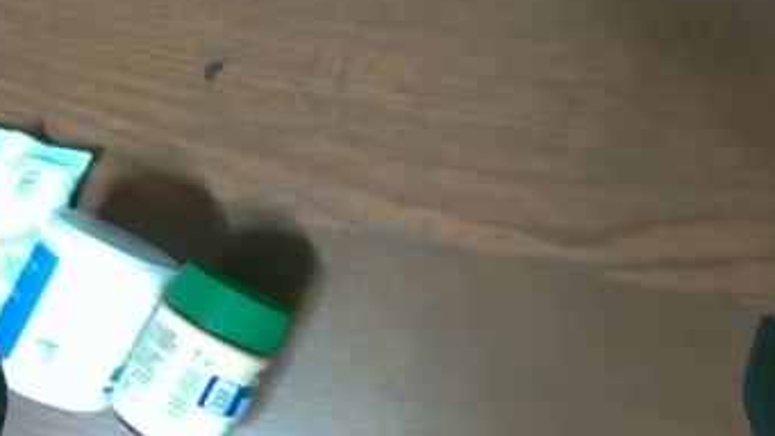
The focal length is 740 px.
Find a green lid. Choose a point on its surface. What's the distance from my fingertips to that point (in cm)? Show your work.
Where the fingertips would meet: pixel (359, 387), depth: about 9.5 cm
Green lid: pixel (210, 298), depth: about 37.7 cm
Forward = object depth - fingertip depth = 37.7 - 9.5 = 28.2 cm
Right of the fingertips: about -7.7 cm
Down from the fingertips: about 5.8 cm
Distance = sqrt(forward^2 + right^2 + down^2) = sqrt(28.2^2 + (-7.7)^2 + 5.8^2) = 29.8 cm
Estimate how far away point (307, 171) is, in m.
0.45
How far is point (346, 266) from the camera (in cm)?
43.5
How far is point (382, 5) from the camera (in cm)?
47.2
